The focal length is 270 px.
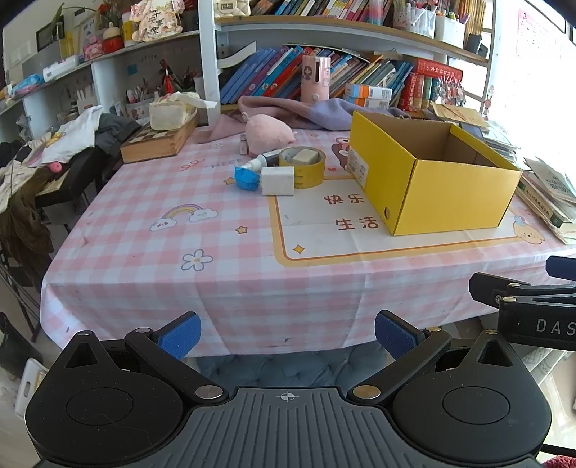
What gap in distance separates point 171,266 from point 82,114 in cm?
67.3

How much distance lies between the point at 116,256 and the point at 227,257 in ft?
0.54

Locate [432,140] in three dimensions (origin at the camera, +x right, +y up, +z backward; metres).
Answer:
(0.299, 0.225, -0.471)

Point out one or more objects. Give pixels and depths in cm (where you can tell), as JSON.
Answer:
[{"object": "white block", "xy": [277, 181], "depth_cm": 40.2}, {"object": "pink plush toy", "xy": [268, 135], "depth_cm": 49.3}, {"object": "table", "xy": [119, 274], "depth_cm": 29.6}, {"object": "small bottle", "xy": [259, 161]}, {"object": "small pale block", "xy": [305, 156], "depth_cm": 44.7}]

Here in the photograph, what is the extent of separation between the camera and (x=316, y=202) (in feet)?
1.35

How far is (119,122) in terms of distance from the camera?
0.61 metres

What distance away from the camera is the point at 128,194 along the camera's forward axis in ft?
1.43

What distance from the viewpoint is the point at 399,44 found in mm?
729

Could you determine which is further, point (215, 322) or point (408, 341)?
point (215, 322)

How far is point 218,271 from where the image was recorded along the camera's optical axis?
0.30 m

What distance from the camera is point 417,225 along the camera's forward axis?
347 mm

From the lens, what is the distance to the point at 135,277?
0.29 meters

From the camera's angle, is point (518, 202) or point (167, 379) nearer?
point (167, 379)

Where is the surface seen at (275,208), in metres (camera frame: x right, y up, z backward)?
(-0.021, 0.060, -0.396)

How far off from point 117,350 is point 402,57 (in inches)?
43.11

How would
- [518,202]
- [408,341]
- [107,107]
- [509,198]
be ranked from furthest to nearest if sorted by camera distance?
[107,107] > [518,202] > [509,198] > [408,341]

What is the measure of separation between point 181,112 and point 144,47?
1.897 ft

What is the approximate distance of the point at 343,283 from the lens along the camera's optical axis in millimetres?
311
